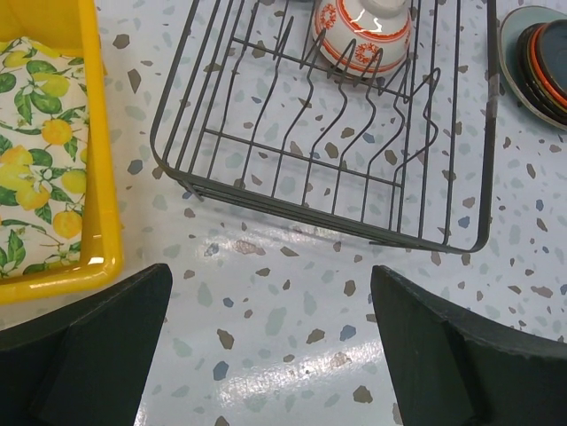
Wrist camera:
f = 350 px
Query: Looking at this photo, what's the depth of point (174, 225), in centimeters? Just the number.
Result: 31.2
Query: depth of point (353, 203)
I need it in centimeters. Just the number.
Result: 36.3
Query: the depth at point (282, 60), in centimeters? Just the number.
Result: 38.5
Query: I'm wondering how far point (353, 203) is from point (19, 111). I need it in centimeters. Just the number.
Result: 30.7
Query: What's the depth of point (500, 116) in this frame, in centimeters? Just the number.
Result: 45.0
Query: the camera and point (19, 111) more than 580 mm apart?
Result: No.
